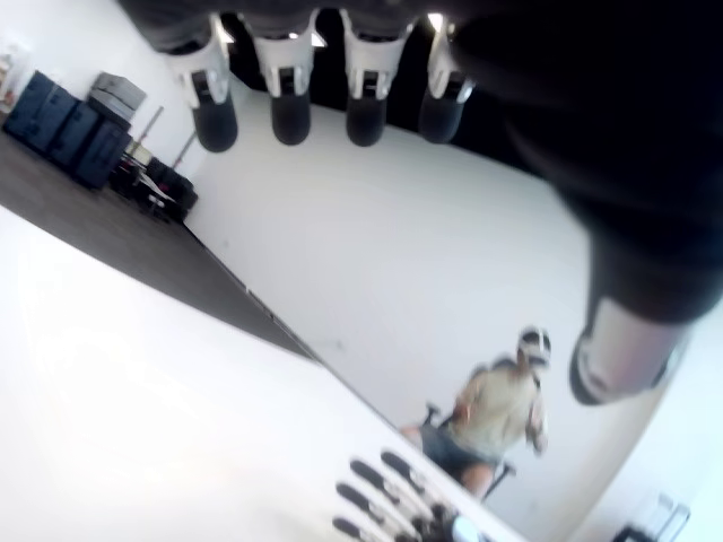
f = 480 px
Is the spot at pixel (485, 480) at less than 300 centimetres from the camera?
yes
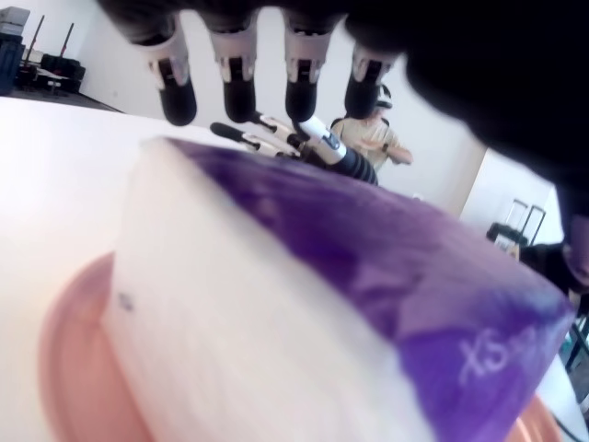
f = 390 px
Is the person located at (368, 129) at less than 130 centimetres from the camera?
no
